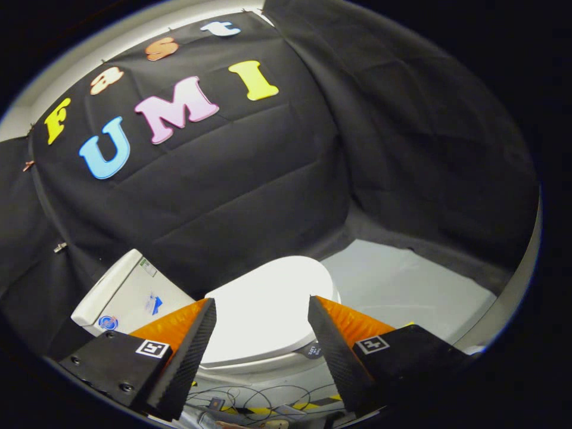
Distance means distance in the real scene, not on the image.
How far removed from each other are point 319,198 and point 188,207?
643 mm

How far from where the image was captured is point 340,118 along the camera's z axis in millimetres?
859

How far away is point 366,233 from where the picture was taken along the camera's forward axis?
3.333 ft

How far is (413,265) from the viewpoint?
0.659 meters

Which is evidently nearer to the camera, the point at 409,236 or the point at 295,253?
the point at 409,236

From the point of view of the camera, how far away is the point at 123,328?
0.228 metres

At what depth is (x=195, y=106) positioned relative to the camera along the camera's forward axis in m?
0.701

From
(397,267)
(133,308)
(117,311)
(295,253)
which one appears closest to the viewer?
(117,311)

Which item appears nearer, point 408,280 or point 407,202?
point 408,280

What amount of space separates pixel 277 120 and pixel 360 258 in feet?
2.719

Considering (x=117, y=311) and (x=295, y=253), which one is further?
(x=295, y=253)

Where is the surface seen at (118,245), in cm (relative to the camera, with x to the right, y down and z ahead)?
(-83.9, 17.4, 70.6)

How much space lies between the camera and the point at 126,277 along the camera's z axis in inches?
13.49

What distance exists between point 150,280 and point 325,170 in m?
0.926

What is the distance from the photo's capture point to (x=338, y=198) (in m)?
1.056

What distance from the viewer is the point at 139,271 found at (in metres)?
0.397

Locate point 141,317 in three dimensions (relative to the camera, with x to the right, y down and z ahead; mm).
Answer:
(-327, 276, 297)

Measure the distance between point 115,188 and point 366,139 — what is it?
1.226 metres

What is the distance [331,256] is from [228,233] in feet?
1.742

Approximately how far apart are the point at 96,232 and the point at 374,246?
1429 millimetres

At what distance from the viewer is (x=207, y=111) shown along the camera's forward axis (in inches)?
28.36

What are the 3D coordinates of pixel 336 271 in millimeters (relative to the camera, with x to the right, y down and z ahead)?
(239, 296, 838)

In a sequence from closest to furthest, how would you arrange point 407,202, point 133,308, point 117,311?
point 117,311 < point 133,308 < point 407,202
